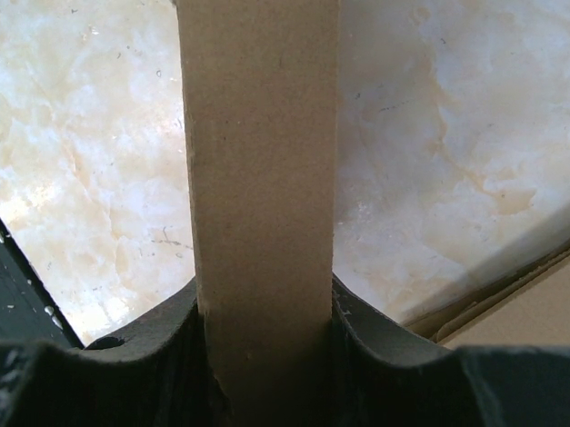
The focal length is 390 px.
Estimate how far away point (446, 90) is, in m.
0.195
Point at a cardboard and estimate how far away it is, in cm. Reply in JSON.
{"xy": [258, 36], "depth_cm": 7.0}
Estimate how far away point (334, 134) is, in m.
0.076
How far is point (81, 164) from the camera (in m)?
0.224
